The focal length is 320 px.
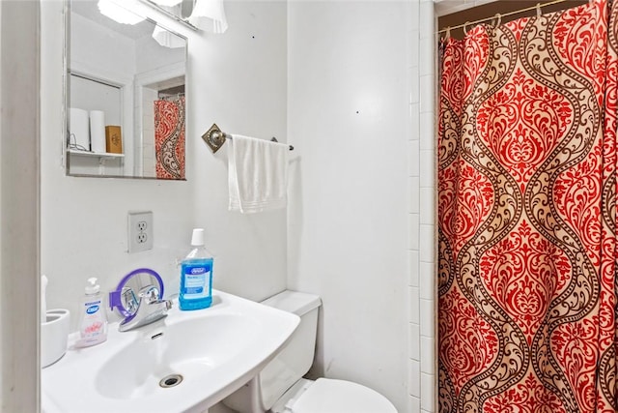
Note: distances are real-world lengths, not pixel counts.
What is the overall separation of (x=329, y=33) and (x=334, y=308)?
1.24 m

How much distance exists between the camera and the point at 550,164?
1064 millimetres

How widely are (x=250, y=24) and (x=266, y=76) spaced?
0.21m

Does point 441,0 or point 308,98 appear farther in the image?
point 308,98

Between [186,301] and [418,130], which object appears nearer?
[186,301]

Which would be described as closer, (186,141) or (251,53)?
(186,141)

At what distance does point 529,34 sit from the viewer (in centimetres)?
108

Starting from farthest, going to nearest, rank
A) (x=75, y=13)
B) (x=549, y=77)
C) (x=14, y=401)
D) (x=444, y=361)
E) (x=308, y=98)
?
(x=308, y=98) → (x=444, y=361) → (x=549, y=77) → (x=75, y=13) → (x=14, y=401)

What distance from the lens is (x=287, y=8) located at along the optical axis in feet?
5.11

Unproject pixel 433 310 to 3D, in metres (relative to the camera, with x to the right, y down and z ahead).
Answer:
(0.47, 0.39, 1.20)

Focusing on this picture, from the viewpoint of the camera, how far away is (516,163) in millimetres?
1099

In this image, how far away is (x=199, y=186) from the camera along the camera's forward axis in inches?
44.5

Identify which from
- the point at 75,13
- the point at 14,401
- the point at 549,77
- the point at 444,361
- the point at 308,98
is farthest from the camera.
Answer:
the point at 308,98

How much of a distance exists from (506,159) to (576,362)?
2.26ft

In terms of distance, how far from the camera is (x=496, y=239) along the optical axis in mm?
1130

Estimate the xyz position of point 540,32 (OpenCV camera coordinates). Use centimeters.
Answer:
(77, -58, 106)

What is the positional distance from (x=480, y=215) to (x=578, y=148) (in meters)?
0.35

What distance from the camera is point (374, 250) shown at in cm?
134

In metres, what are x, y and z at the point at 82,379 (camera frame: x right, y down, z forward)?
(-0.45, 0.34, 0.63)

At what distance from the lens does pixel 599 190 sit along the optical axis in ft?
3.19

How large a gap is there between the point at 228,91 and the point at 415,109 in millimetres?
725

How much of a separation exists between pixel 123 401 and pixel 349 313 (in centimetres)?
100

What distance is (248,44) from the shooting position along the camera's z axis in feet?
4.37
